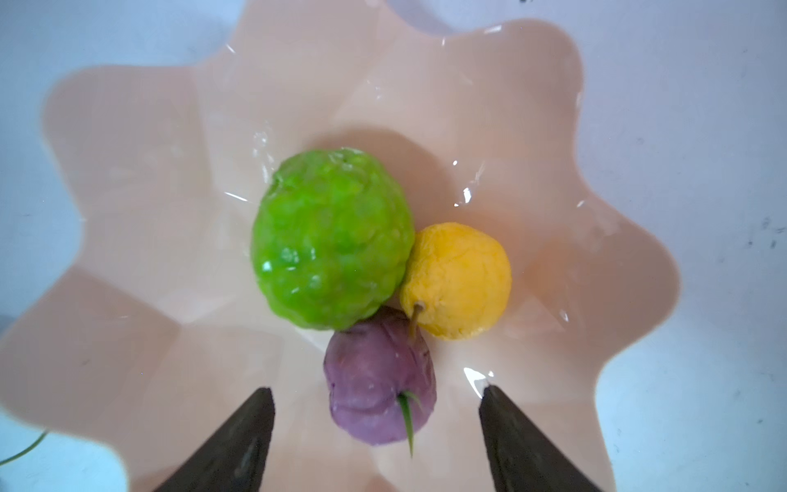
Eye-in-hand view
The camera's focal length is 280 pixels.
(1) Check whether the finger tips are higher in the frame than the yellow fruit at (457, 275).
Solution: No.
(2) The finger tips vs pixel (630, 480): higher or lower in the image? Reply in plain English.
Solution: In the image, the finger tips appear higher than pixel (630, 480).
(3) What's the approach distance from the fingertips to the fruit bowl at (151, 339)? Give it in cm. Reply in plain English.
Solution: Counting only the direction the gripper points, the fruit bowl at (151, 339) is ahead of the jaw tips by 3.9 centimeters.
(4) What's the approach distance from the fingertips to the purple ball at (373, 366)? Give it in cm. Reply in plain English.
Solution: Counting only the direction the gripper points, the purple ball at (373, 366) is ahead of the jaw tips by 2.1 centimeters.
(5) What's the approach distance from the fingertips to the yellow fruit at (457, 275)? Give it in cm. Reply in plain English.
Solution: Counting only the direction the gripper points, the yellow fruit at (457, 275) is ahead of the jaw tips by 2.9 centimeters.
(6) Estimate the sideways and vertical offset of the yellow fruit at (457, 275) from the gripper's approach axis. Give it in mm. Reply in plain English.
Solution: To center the yellow fruit at (457, 275) on the tool axis, the gripper moves 32 millimeters right and 29 millimeters up.
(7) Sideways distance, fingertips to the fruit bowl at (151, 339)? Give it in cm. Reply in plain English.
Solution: With respect to the gripper tips, the lateral displacement of the fruit bowl at (151, 339) is 10.8 centimeters left.
